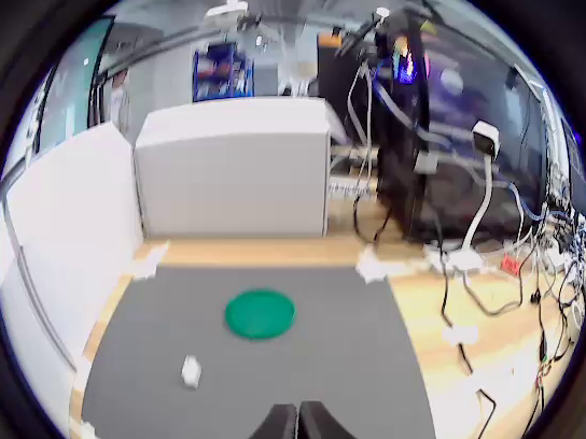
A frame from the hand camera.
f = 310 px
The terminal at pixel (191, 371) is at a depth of 9.8 in.
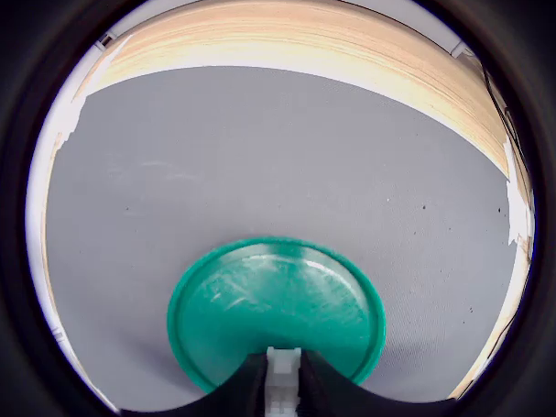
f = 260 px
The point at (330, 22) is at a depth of 3.8 in.
